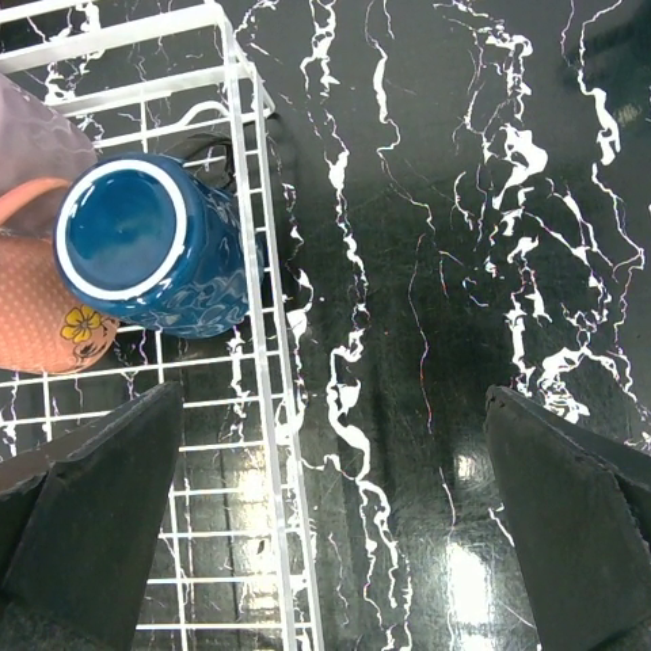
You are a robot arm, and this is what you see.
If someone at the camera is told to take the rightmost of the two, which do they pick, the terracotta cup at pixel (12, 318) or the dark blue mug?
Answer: the dark blue mug
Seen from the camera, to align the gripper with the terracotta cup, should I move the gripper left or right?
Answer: left
